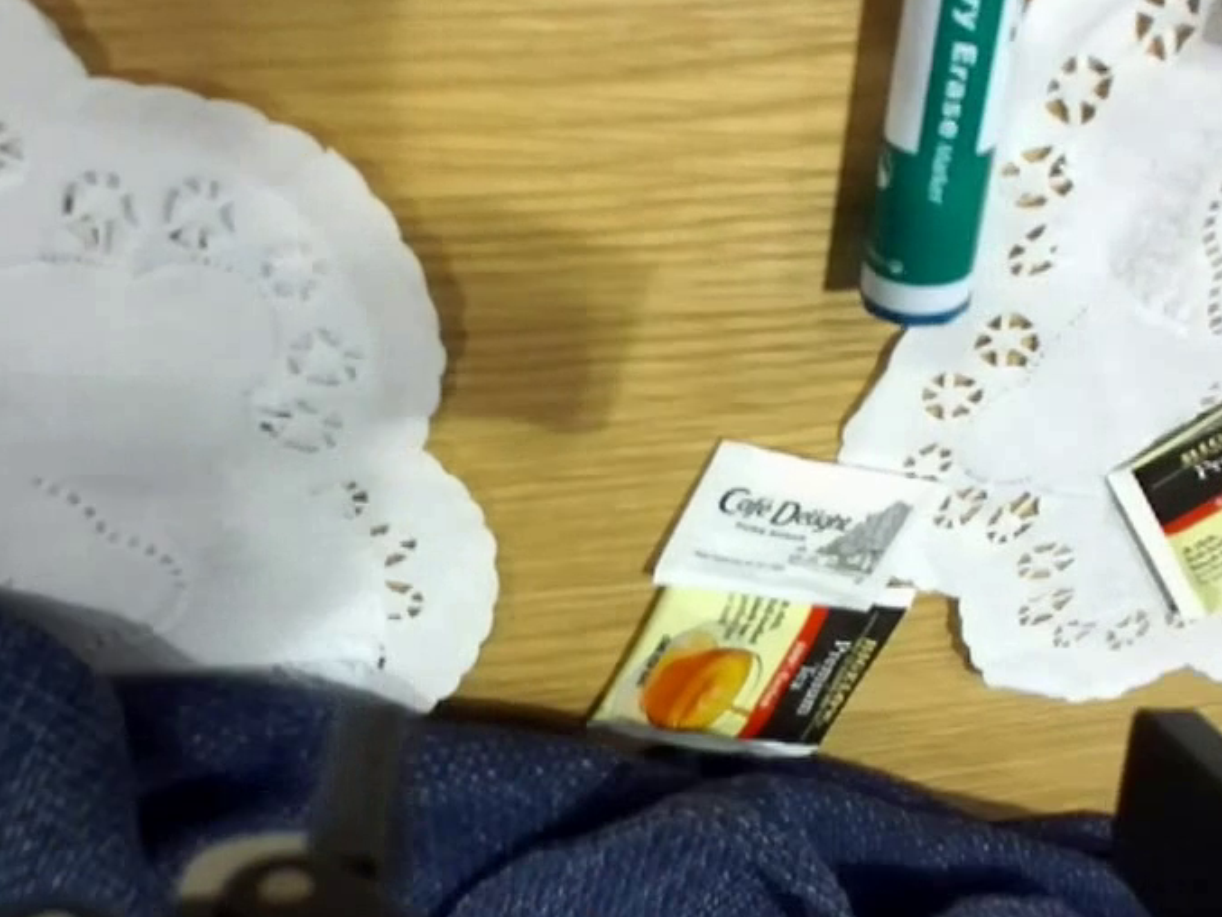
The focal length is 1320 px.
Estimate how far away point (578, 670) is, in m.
0.301
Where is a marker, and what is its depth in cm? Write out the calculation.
Pixel: (961, 11)
Opposite edges: (886, 127), (995, 144)
Apparent size = √((995 − 886)² + (144 − 127)²) = 110 px
Real size ≈ 1.7 cm
Distance from the camera = focal length × real size / apparent size = 1320 × 1.7 / 110 = 20.4 cm
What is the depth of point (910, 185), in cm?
21.6
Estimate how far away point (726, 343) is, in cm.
24.9
